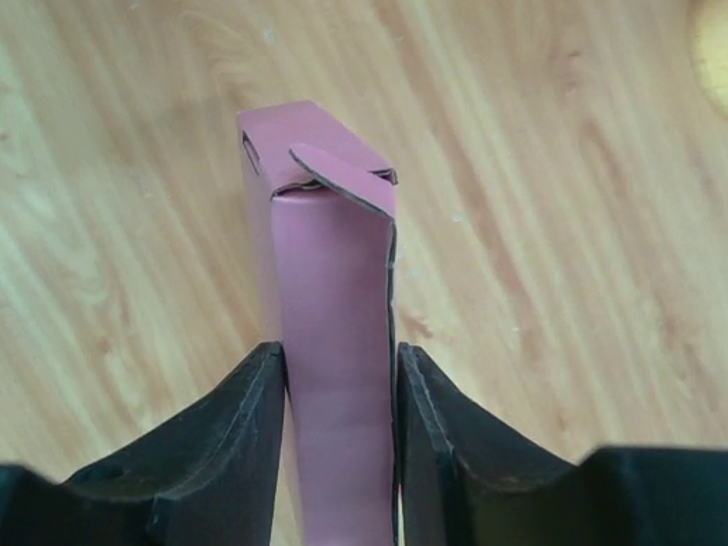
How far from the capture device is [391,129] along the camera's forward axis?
0.296 meters

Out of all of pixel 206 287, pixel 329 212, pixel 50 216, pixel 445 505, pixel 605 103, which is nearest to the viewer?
pixel 445 505

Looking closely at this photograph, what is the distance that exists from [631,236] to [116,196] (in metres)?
0.293

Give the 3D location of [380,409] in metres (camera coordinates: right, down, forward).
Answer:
(0.004, 0.033, 0.144)

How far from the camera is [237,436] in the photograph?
88mm

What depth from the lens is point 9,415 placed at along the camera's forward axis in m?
0.217

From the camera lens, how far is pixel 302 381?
0.139m

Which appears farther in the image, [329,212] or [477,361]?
[477,361]

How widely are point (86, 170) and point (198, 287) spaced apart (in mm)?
63

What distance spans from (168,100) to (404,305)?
142mm

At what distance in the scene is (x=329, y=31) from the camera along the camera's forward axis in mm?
282

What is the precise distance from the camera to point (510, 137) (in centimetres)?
33.0

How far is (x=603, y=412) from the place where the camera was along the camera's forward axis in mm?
359

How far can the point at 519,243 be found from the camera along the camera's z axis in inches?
13.09

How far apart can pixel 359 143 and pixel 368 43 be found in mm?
160

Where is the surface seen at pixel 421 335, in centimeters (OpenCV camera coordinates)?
(2.8, 3.1, 30.2)

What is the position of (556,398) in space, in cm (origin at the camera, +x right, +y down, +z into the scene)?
(10.8, 7.1, 34.3)

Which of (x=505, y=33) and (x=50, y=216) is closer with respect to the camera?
(x=50, y=216)

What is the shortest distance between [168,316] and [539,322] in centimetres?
20.0

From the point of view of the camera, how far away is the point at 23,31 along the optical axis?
223mm

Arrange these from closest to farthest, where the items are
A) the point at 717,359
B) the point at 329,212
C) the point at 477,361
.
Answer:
the point at 329,212, the point at 477,361, the point at 717,359

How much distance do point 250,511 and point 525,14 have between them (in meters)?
0.319

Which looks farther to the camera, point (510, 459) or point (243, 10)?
point (243, 10)
